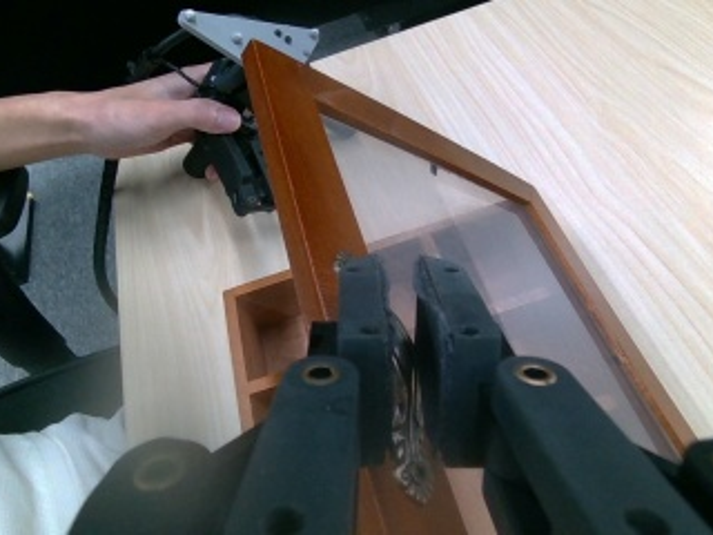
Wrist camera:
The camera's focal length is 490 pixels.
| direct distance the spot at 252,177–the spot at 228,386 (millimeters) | 142 |
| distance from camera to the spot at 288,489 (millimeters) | 51 |
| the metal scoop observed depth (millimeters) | metal scoop not visible |
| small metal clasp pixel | 408,444 |
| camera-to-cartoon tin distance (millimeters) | no cartoon tin visible |
